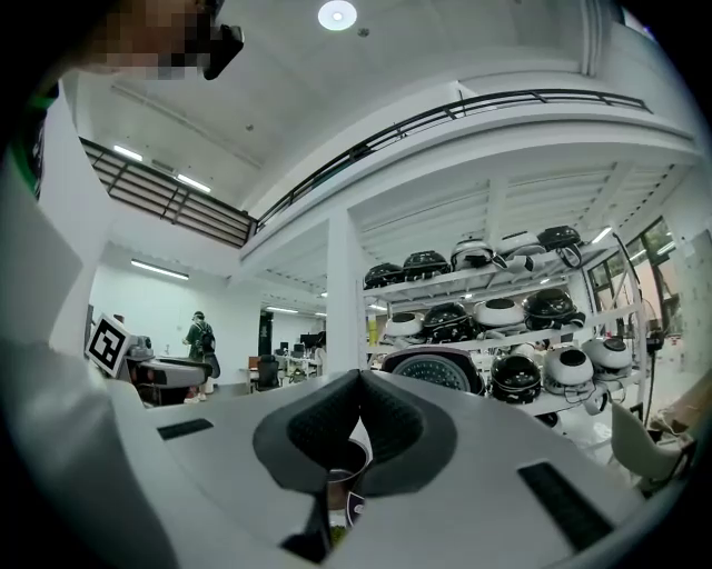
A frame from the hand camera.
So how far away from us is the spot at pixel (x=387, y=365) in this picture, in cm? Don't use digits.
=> forty-six centimetres
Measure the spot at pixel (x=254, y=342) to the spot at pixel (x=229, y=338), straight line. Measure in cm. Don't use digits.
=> sixty-seven centimetres
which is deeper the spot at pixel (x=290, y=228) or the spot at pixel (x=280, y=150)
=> the spot at pixel (x=280, y=150)
